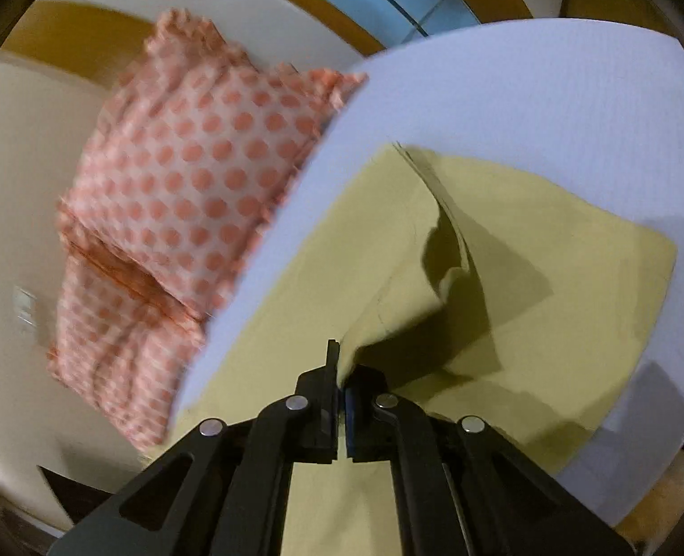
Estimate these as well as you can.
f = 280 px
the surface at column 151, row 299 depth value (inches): 19.2
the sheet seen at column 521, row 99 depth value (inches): 4.6
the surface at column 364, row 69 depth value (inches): 13.6
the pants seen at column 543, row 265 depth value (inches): 3.6
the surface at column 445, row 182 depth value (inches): 5.8
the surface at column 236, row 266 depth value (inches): 14.4
